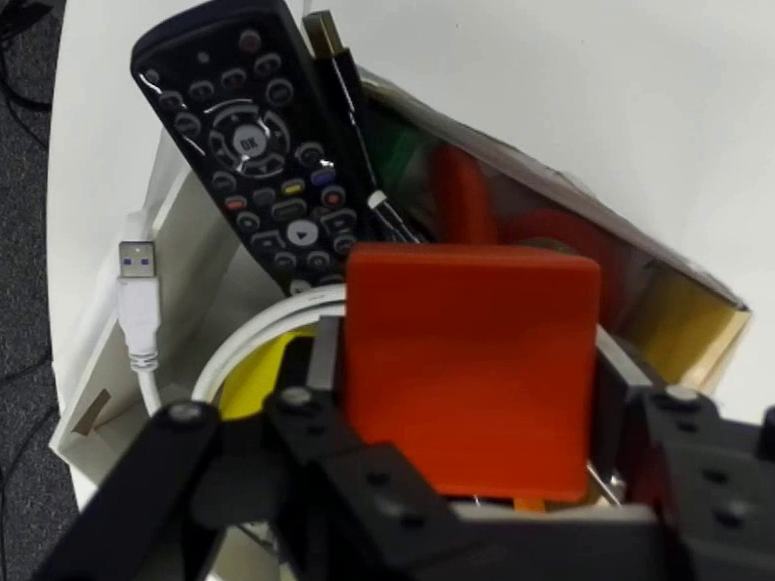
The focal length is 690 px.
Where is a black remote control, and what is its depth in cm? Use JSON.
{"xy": [221, 60], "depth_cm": 19.2}
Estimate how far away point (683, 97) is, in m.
0.282
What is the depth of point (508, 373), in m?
0.148
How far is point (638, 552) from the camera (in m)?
0.085
